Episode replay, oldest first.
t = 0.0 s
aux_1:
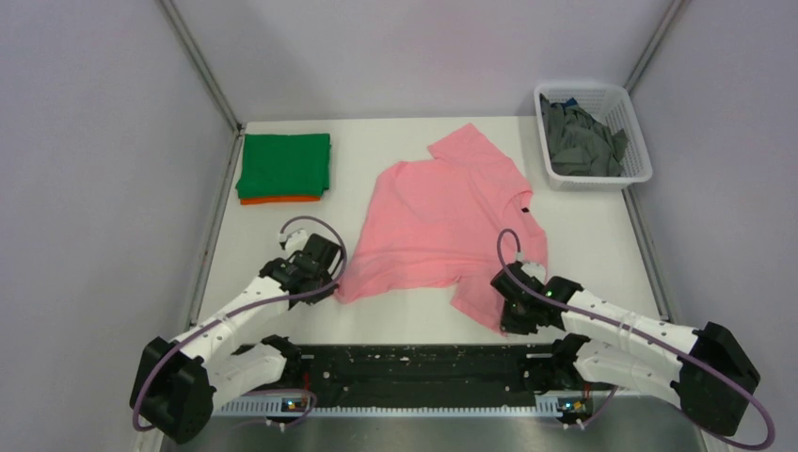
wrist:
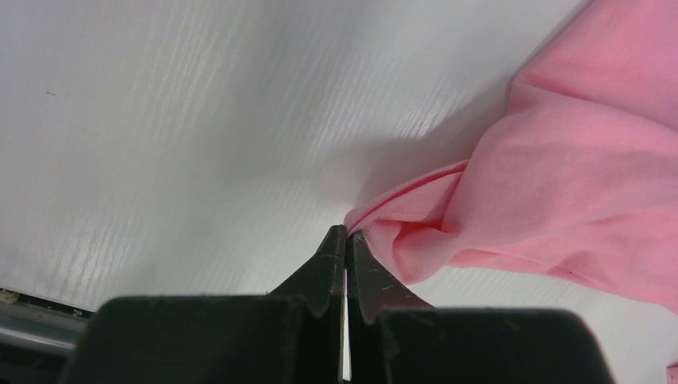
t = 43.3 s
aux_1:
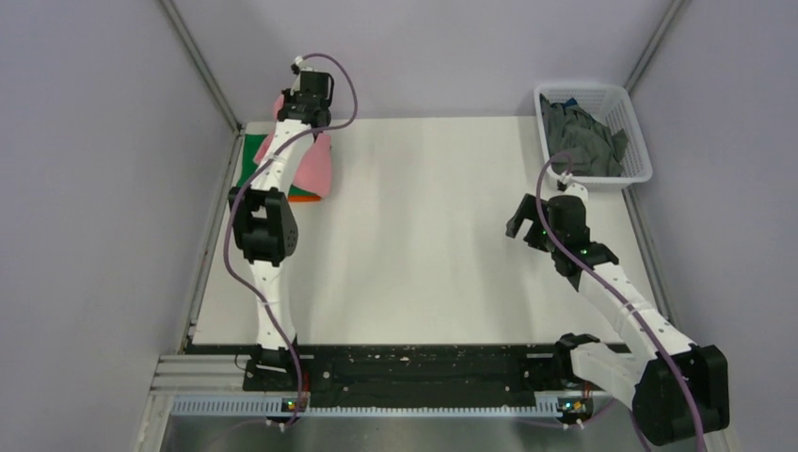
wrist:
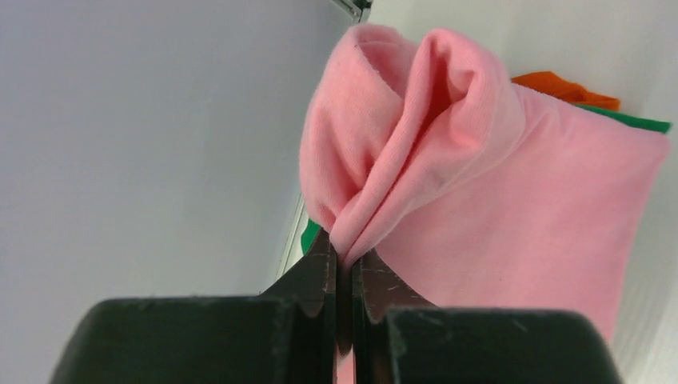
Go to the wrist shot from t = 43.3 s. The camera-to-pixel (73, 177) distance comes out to 0.296 meters.
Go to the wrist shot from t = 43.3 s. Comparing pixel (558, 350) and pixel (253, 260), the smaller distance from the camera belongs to pixel (558, 350).
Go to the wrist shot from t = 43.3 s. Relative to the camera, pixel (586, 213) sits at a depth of 0.208 meters.
